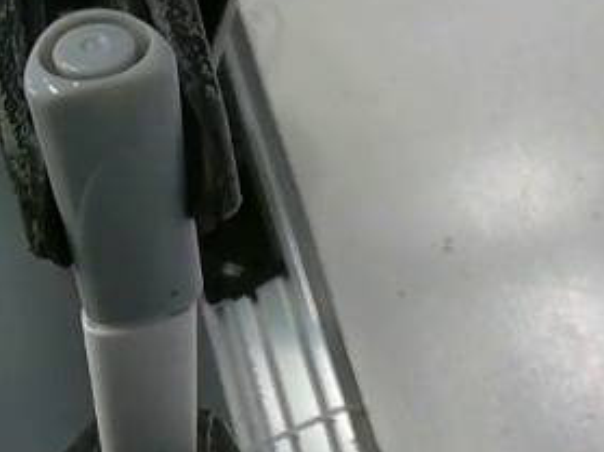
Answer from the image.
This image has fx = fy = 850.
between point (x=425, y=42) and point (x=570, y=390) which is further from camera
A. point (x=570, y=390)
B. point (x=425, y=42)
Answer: B
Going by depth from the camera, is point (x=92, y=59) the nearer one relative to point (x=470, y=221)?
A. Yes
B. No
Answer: A
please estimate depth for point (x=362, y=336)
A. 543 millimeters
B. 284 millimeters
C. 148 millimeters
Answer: A
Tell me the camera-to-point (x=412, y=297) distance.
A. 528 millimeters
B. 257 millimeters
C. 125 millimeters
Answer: A
